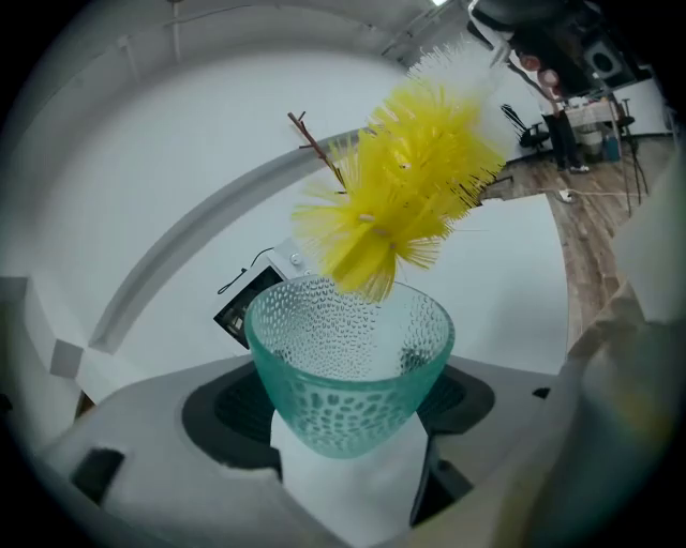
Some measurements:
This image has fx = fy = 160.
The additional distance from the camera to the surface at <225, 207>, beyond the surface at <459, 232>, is 43.7 centimetres.
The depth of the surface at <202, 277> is 75.9 centimetres.
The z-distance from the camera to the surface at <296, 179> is 103.5 centimetres.
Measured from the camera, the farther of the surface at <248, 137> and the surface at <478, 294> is the surface at <248, 137>.
